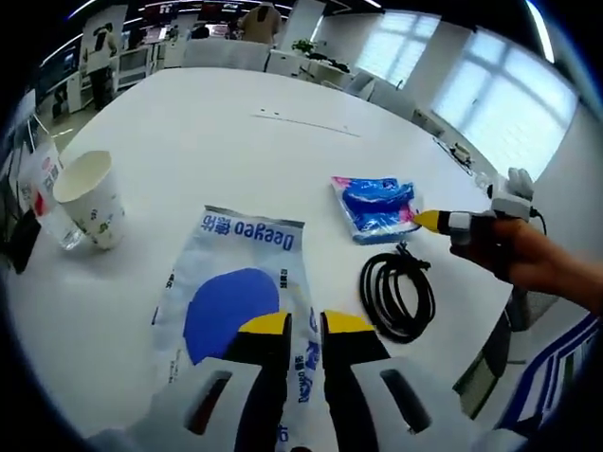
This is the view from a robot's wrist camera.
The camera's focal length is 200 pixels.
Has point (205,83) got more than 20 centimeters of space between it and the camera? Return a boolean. true
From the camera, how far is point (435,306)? Point (435,306) sits about 21.2 centimeters away.
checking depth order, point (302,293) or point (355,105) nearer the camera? Point (302,293) is the nearer one.
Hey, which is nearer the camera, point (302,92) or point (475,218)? Point (475,218) is closest.
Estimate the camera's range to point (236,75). 60.1 centimeters.
